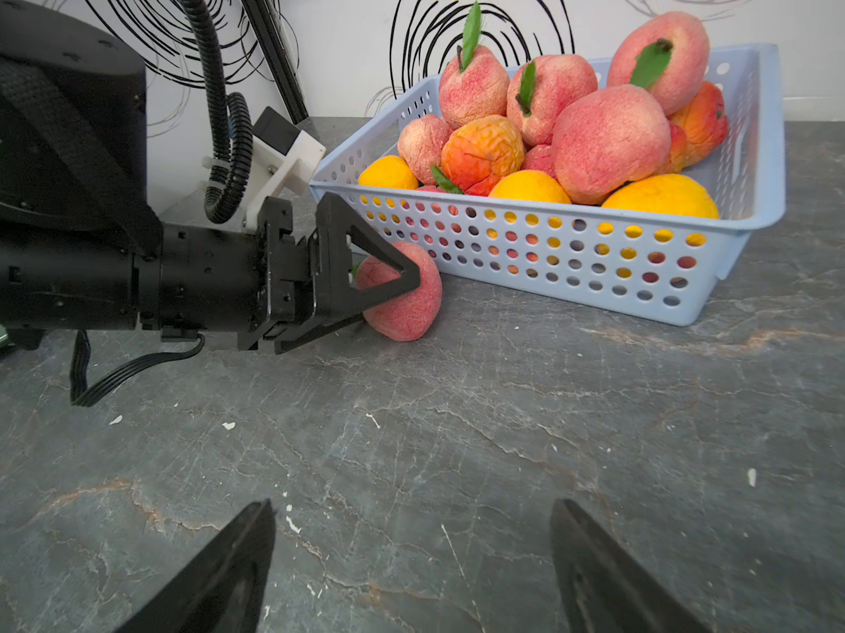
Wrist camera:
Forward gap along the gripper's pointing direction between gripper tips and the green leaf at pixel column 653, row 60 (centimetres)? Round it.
Estimated 24 cm.

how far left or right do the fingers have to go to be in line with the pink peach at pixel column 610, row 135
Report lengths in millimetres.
My estimate is 126 mm to the right.

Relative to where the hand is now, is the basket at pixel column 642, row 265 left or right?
The answer is right.

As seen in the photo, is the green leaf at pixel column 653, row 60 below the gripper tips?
No.

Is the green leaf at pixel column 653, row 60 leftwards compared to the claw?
No

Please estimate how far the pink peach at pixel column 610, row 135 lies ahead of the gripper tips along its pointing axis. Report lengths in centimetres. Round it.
Still 19 cm.

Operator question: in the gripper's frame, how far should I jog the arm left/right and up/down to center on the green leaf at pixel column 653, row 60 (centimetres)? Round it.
You'd move 17 cm to the right and 13 cm up.

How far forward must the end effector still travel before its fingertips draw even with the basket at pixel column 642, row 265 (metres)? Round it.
0.14 m.

